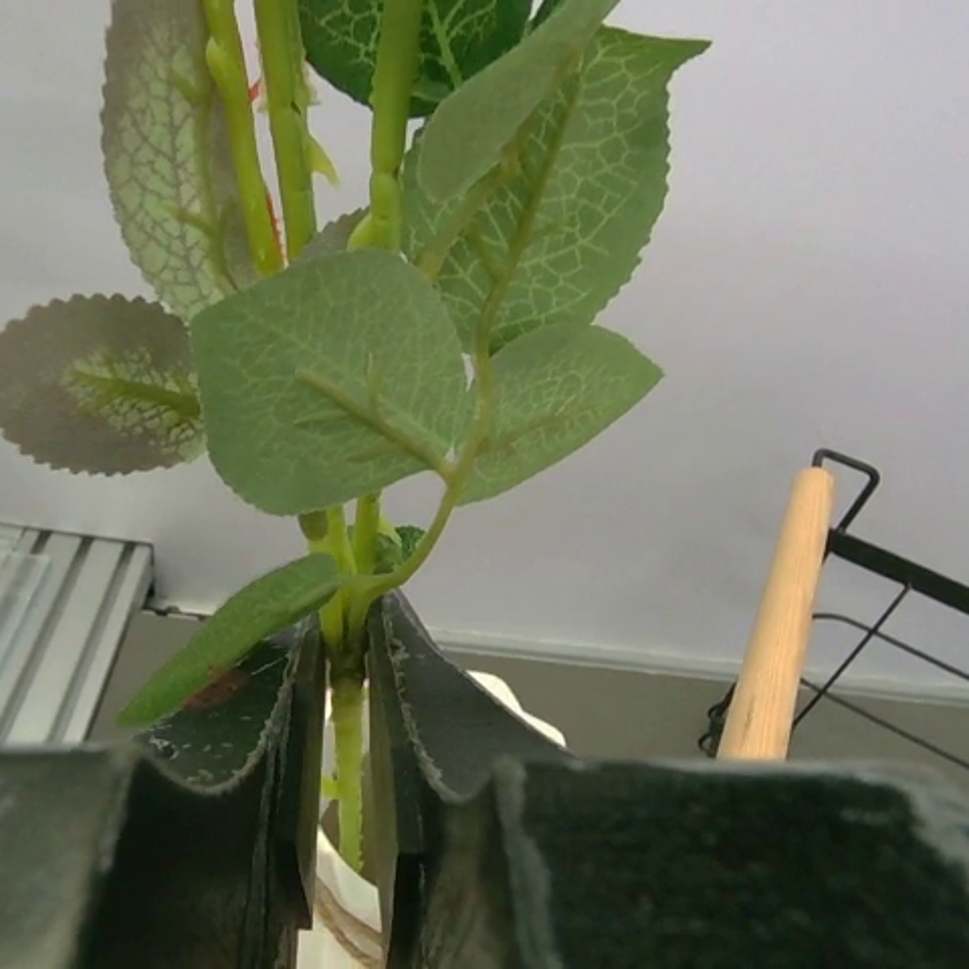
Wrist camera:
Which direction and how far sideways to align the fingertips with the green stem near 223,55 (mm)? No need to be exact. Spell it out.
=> left thirteen millimetres
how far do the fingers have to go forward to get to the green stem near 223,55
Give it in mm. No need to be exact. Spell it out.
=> seventeen millimetres
